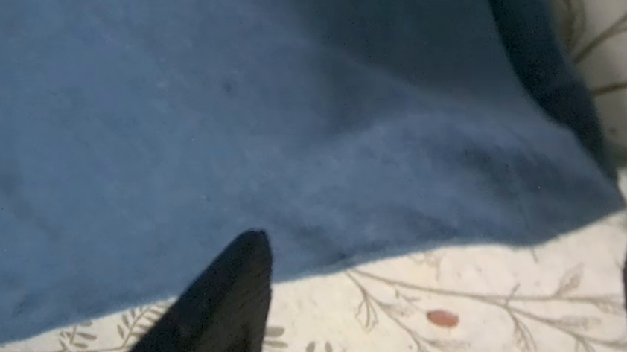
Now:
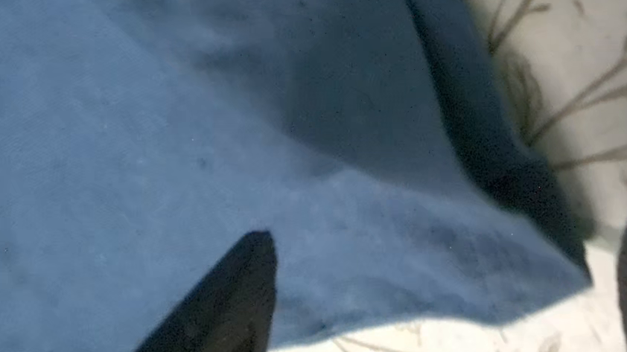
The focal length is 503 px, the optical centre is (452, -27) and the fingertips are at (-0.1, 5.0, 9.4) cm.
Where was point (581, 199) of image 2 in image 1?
[617, 125]
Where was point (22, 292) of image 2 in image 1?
[23, 226]
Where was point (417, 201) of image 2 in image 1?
[452, 123]
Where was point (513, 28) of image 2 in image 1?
out of view
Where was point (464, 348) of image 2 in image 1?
[483, 281]
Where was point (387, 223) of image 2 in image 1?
[417, 148]
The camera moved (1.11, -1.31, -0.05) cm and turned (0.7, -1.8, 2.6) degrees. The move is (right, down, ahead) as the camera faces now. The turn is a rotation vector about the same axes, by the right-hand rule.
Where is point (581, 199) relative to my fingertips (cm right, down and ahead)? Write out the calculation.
Same point in image 1: (617, 125)
Lens distortion: small
Corrected for the turn = (617, 125) rotated by (-0.7, 1.8, -2.6) degrees = (642, 125)
Shift in y = 125 − 199 = -74 px
Pixels from centre = 125 − (-27) = 152 px
Depth = (focal length × move down − pixels from centre × move ahead) ÷ shift = (503 × (-1.31) − 152 × (-0.05)) ÷ (-74) = (-658.93 − (-7.6)) ÷ (-74) = -651.33 ÷ (-74) = 8.8 cm
Right of the camera ≈ 2.3 cm
Down from the camera ≈ 3.7 cm
Offset = (right, down, depth) − fingertips = (2.3, 3.7, 8.8) − (-0.1, 5.0, 9.4) = (2.4, -1.3, -0.6) cm
Between the fingers? maybe
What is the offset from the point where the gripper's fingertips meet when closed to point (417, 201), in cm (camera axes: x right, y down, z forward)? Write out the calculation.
Same point in image 1: (452, 123)
Lens distortion: small, but non-square pixels can throw off triangulation
Estimated depth ≈ 10.0 cm
Right of the camera ≈ -0.7 cm
Down from the camera ≈ 4.2 cm
Offset = (right, down, depth) − fingertips = (-0.7, 4.2, 10.0) − (-0.1, 5.0, 9.4) = (-0.6, -0.8, 0.6) cm
Between the fingers? maybe
